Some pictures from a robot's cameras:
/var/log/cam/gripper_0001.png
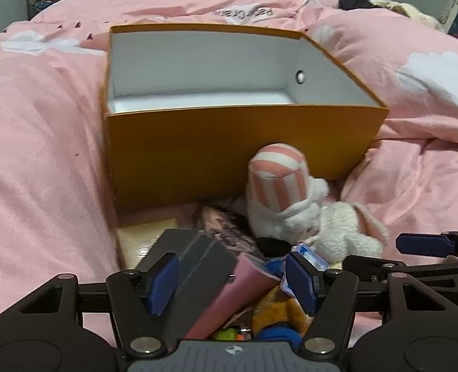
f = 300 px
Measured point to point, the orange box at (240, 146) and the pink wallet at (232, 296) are 13.0 centimetres apart.
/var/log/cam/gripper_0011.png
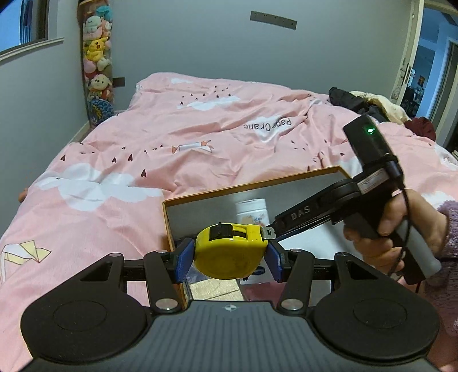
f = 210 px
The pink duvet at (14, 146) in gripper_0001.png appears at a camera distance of 15.5 centimetres.
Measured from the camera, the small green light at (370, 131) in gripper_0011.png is 15.6 centimetres away.
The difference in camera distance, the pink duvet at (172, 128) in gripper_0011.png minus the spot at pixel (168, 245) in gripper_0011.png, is 24.5 centimetres.
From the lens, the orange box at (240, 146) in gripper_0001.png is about 26.2 centimetres away.
